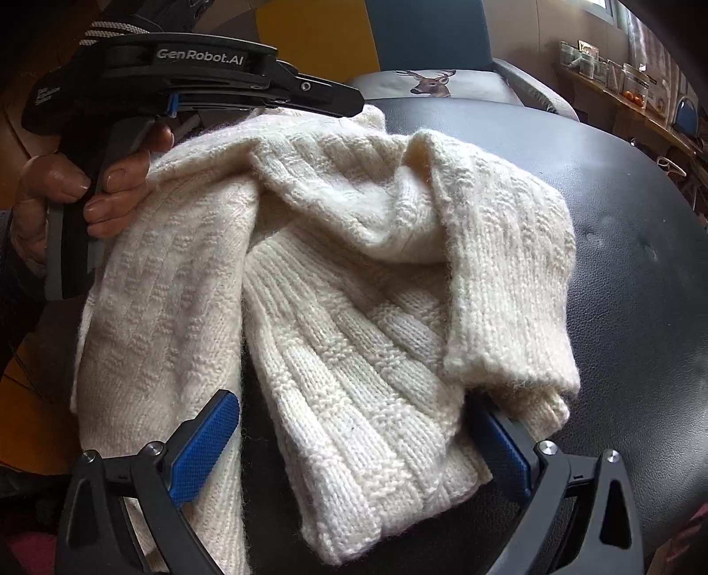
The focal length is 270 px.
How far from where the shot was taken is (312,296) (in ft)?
0.418

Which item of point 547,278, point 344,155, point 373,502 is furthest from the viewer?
point 344,155

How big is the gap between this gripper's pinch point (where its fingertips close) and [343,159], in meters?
0.127

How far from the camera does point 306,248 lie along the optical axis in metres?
0.137

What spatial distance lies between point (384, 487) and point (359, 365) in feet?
0.169

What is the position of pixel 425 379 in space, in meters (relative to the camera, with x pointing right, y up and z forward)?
(0.031, -0.028, 0.104)

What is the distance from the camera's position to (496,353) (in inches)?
3.59

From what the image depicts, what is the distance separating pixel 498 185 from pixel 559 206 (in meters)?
0.043

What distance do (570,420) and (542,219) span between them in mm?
111

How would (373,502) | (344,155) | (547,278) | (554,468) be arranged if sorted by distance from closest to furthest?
(554,468), (373,502), (547,278), (344,155)

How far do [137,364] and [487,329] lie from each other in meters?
0.185

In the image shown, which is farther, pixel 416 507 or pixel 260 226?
pixel 260 226

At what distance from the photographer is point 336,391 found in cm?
10.7

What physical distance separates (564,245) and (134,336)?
0.251m

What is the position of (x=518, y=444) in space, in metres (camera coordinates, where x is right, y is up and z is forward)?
(0.059, -0.047, 0.072)

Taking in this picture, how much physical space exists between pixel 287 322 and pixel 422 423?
7.3 cm

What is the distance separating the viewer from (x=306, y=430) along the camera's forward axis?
0.319 ft

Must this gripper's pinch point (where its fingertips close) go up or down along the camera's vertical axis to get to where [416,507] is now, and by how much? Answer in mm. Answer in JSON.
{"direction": "down", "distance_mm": 41}

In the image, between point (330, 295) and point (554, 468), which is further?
point (330, 295)

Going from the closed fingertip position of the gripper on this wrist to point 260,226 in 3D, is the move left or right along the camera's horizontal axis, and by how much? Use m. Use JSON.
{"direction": "left", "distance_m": 0.052}

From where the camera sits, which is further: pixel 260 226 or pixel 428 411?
pixel 260 226

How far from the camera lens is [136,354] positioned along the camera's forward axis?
127 millimetres

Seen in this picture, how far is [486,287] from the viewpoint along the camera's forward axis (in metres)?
0.101

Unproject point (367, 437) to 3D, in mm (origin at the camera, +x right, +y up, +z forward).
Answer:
(8, -49, 95)

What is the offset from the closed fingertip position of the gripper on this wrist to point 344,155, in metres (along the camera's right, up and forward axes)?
(-0.003, 0.128, 0.017)

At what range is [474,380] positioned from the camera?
9.7 centimetres

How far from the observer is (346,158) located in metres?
0.146
